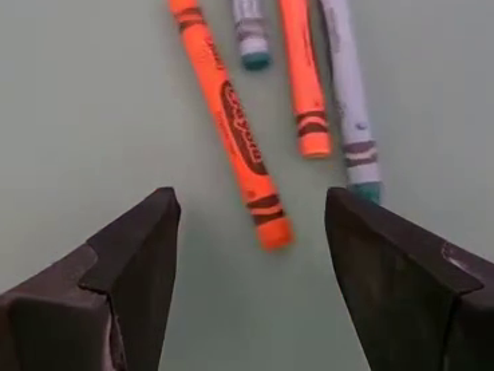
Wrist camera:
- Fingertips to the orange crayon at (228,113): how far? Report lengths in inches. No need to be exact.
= 1
